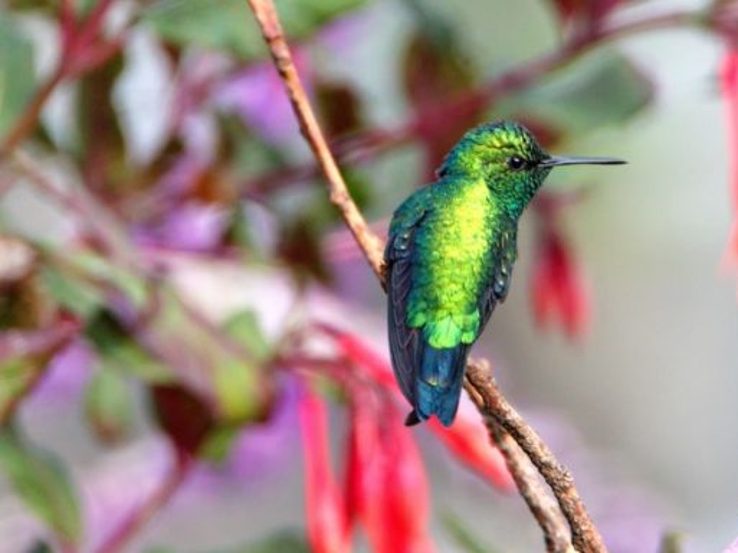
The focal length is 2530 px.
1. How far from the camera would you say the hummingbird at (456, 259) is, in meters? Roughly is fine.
Roughly 0.55m.
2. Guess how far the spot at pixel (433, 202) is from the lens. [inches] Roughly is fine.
Maybe 22in.
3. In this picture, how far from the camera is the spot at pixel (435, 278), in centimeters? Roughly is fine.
55cm from the camera.
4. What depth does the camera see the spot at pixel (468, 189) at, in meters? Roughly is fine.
Looks like 0.56m.
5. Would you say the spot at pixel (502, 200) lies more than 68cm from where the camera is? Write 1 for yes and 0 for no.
0
